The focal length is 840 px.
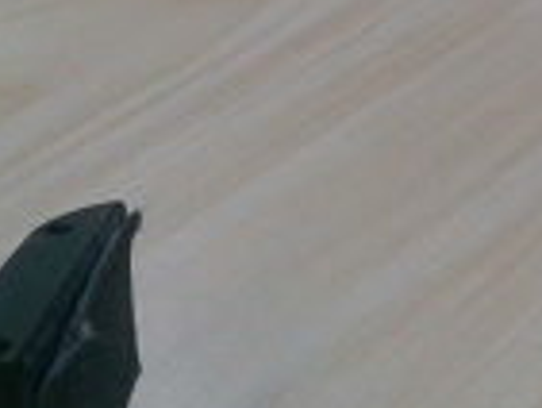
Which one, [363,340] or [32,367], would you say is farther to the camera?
[363,340]

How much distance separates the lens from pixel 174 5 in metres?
0.24

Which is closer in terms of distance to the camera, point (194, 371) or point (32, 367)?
point (32, 367)

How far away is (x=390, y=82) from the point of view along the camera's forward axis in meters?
0.24

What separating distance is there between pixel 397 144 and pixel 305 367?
76mm

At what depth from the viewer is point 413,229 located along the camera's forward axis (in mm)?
208

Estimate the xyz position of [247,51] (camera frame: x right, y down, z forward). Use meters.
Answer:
(-0.006, -0.042, 0.234)

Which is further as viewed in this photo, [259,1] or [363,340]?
[259,1]

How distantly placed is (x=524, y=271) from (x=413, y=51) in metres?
0.08

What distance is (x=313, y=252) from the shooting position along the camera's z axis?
7.71 inches

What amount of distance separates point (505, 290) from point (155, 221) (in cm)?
8.6

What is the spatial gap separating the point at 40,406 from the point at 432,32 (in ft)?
0.71

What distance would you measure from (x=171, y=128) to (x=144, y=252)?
39mm

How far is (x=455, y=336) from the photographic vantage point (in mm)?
191

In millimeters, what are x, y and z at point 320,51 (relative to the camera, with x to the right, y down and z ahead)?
(15, -44, 242)

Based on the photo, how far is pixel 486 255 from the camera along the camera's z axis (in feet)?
0.68

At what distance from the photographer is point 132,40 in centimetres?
22.5

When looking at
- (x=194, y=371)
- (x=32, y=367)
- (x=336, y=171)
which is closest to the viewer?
(x=32, y=367)

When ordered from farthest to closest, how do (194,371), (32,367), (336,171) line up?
(336,171), (194,371), (32,367)

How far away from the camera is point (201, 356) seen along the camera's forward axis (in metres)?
0.17

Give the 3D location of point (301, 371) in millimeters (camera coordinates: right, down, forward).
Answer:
(7, 35, 175)

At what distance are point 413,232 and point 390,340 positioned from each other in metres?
0.03

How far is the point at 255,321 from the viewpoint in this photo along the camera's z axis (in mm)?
180
